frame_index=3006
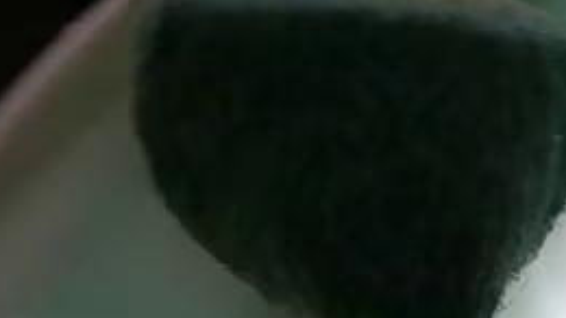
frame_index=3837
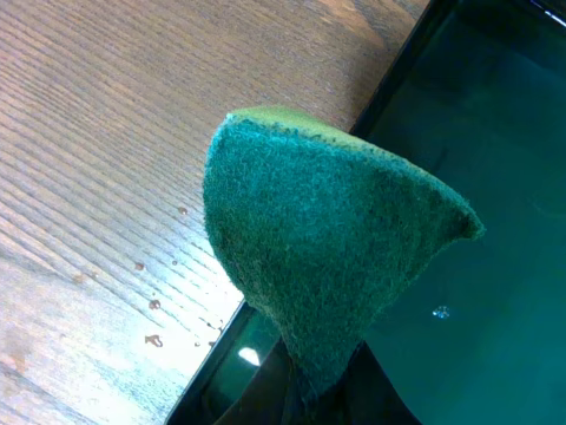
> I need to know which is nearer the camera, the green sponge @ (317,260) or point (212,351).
The green sponge @ (317,260)
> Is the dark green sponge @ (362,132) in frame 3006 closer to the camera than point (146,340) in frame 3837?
Yes
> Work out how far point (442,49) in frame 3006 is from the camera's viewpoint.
7.3 cm
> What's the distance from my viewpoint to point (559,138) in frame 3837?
17.1 cm
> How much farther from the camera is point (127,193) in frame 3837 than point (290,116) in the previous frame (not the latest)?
12.7 cm
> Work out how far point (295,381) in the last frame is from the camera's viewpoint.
7.4 cm
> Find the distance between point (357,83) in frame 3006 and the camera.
7.6 cm
